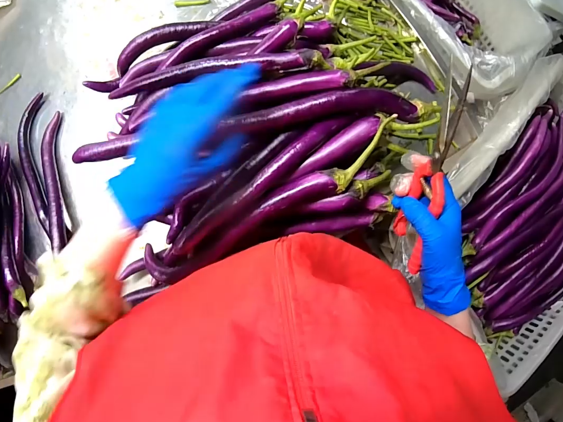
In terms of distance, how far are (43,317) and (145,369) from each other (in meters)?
0.130

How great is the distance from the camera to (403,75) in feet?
1.625

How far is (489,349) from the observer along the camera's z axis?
313mm

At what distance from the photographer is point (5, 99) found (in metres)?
0.459

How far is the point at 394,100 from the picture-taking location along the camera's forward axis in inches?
14.34

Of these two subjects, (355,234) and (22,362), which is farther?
(355,234)

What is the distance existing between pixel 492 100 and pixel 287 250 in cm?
57.1

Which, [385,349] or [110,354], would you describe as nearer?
[385,349]

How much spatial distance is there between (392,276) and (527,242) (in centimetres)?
37.8

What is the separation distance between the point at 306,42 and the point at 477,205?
0.394m

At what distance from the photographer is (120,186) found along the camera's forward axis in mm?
265

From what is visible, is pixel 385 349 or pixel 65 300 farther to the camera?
pixel 65 300

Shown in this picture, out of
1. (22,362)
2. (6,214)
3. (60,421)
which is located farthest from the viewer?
(6,214)

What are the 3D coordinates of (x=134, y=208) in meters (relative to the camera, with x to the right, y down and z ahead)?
(-0.128, -0.002, 0.262)

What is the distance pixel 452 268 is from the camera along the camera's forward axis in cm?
30.0

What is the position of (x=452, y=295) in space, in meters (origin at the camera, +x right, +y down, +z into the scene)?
(0.185, 0.088, 0.303)

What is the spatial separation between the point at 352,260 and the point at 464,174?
0.740 feet

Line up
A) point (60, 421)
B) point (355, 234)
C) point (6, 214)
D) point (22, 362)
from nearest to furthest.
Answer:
point (60, 421)
point (22, 362)
point (6, 214)
point (355, 234)

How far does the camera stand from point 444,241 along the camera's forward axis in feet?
0.968

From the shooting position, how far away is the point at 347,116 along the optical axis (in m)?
0.377

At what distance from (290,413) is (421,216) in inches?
8.78

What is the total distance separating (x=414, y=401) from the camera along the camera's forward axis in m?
0.167

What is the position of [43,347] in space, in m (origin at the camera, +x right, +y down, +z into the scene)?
(-0.211, 0.128, 0.217)
